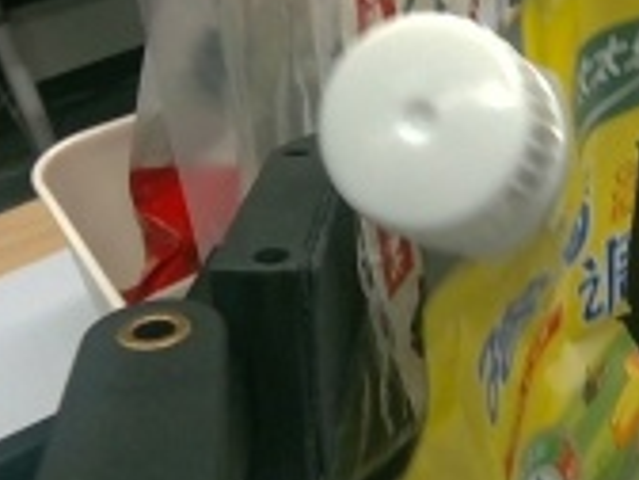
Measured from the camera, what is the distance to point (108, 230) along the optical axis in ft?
1.024

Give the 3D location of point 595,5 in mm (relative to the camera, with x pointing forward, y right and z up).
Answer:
(124, 43, 37)

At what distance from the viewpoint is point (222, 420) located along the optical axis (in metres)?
0.068

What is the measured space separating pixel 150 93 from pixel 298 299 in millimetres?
196

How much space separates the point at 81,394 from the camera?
0.072 metres

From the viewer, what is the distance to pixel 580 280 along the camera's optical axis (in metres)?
0.139

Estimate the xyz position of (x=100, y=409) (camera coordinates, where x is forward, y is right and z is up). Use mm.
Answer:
(70, -17, -14)

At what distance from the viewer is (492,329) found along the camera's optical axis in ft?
0.396

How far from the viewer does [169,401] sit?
7.0 centimetres

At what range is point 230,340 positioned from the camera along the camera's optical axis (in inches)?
3.16

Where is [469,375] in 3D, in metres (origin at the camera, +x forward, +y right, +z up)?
(0.120, 0.022, -0.020)

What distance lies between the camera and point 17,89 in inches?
67.01

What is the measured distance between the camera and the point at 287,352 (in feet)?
0.271
